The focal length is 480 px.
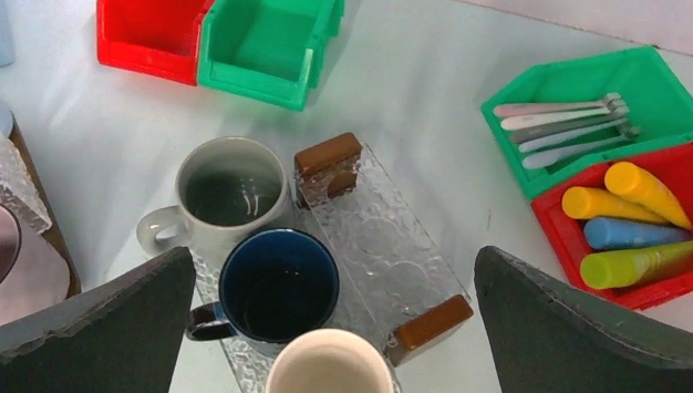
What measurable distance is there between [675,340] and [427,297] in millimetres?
292

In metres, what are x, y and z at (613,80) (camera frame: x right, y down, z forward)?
(0.287, -0.125, 0.517)

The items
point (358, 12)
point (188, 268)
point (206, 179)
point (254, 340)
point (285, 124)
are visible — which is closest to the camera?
point (188, 268)

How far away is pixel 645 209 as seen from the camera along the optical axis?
42.8cm

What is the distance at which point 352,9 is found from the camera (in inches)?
24.20

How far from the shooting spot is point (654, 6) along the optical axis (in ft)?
1.941

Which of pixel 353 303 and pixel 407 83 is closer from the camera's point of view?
pixel 353 303

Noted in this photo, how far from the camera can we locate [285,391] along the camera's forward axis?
0.298 metres

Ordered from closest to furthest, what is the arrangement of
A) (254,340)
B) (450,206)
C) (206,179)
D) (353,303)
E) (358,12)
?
(254,340)
(353,303)
(206,179)
(450,206)
(358,12)

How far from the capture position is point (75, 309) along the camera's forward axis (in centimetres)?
9.3

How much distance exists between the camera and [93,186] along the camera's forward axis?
0.473m

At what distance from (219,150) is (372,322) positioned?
19.2 centimetres

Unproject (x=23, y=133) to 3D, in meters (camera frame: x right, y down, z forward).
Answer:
(-0.349, -0.068, 0.502)

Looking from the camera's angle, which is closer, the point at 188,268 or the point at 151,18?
the point at 188,268

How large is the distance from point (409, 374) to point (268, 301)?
0.134 meters

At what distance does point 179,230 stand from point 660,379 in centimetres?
40.0

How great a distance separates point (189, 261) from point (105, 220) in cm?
36.1

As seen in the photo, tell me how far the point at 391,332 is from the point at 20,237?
0.273 metres

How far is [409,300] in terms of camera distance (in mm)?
364

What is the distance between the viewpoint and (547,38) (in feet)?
1.986

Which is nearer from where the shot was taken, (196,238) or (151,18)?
(196,238)

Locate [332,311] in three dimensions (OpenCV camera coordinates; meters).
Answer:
(-0.010, 0.081, 0.336)

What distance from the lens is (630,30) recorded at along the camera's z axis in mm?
623
